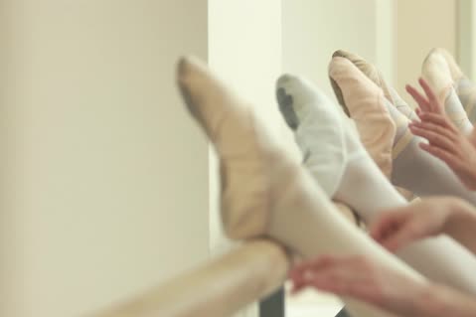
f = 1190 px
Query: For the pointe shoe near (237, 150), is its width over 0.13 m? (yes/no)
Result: No.
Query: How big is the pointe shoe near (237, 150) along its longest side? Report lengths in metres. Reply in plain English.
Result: 0.21 m end to end.
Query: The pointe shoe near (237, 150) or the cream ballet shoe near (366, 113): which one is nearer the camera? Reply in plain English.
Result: Looks like the pointe shoe.
